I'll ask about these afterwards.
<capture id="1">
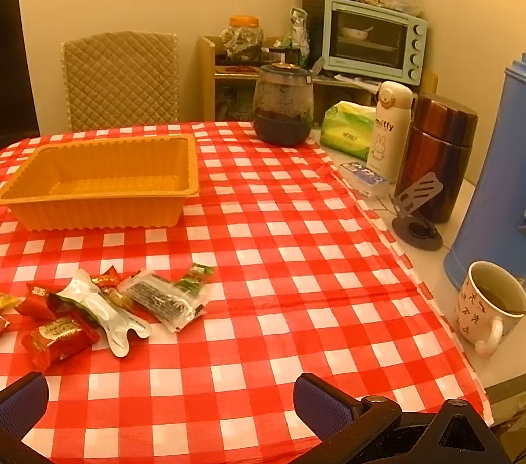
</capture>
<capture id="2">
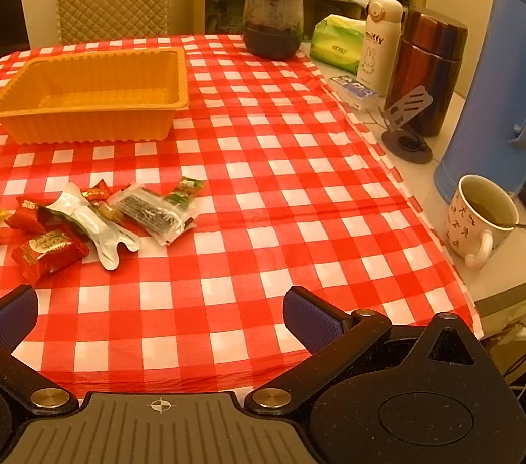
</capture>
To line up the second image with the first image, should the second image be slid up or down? down
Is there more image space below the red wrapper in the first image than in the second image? no
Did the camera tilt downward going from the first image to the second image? yes
